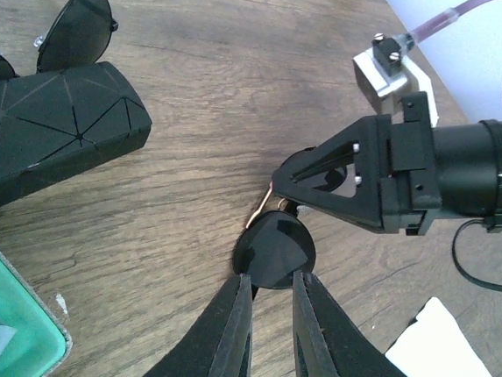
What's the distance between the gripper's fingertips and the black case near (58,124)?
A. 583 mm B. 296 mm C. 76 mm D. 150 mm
D.

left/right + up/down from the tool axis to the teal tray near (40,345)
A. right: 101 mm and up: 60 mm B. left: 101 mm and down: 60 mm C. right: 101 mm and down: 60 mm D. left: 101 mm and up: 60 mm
B.

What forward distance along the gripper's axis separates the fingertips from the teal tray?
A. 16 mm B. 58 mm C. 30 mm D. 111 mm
C.

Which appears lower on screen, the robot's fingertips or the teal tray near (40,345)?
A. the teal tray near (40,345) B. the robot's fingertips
A.

